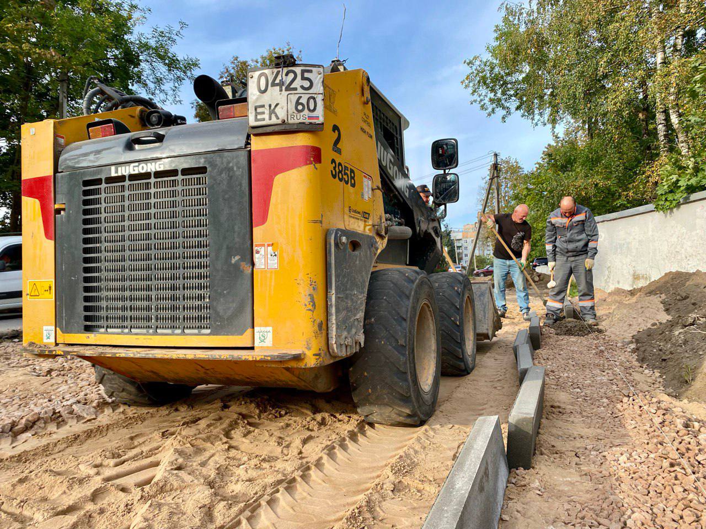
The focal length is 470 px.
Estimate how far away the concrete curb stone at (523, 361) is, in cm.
435.5
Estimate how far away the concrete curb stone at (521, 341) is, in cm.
543.8
